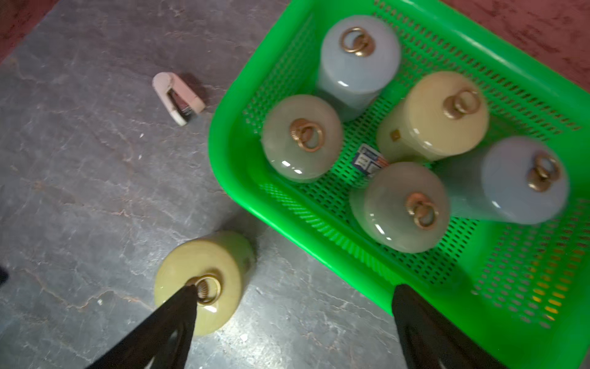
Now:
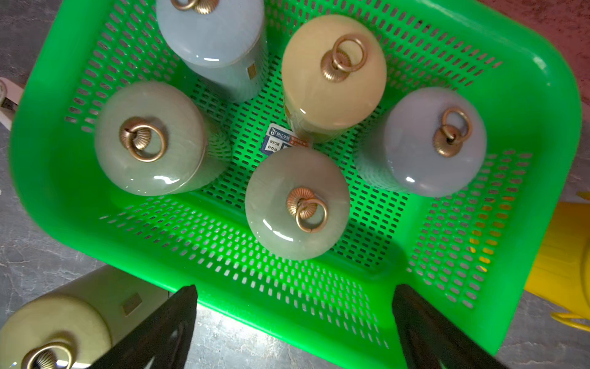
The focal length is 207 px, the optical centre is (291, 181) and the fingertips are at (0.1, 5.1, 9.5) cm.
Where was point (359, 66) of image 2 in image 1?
[473, 111]
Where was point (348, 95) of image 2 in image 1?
[460, 131]
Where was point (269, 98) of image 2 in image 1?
[364, 122]
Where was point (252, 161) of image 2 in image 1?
[342, 171]
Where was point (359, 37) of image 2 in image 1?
[474, 90]
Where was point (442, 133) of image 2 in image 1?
[536, 172]
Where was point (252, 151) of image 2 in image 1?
[344, 162]
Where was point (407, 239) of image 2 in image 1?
[472, 266]
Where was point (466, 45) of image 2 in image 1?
[552, 109]
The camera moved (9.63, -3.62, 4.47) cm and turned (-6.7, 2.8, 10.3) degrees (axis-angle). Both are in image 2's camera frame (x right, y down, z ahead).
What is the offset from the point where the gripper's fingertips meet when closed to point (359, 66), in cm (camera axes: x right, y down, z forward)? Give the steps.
In image 1: (473, 111)
Lens distortion: small
Without the rotation = (473, 111) rotated by (6.7, -2.8, -10.3) degrees = (448, 55)
Shift in x = 448 - 359 = 89 px
Pixels from centre = 448 - 291 = 157 px
Depth = (focal length × move right - pixels from centre × move ahead) / shift = (207 × 9.63 - 157 × 4.47) / 89 = (1993.41 - 701.79) / 89 = 1291.62 / 89 = 14.5 cm
Right of the camera ≈ 4.8 cm
Down from the camera ≈ -7.4 cm
From the fingertips = (right, down, depth) - fingertips = (4.8, -7.4, 14.5) - (0.1, 5.1, 9.5) = (4.7, -12.5, 5.0) cm
Is that point where the fingertips would close? no
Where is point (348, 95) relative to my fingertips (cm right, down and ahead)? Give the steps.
In image 1: (460, 131)
Lens distortion: small
Without the rotation = (460, 131) rotated by (6.7, -2.8, -10.3) degrees = (437, 78)
Shift in x = 437 - 348 = 89 px
Pixels from centre = 437 - 291 = 146 px
Depth = (focal length × move right - pixels from centre × move ahead) / shift = (207 × 9.63 - 146 × 4.47) / 89 = (1993.41 - 652.62) / 89 = 1340.79 / 89 = 15.1 cm
Right of the camera ≈ 4.2 cm
Down from the camera ≈ -5.8 cm
From the fingertips = (right, down, depth) - fingertips = (4.2, -5.8, 15.1) - (0.1, 5.1, 9.5) = (4.1, -10.9, 5.6) cm
Is that point where the fingertips would close? no
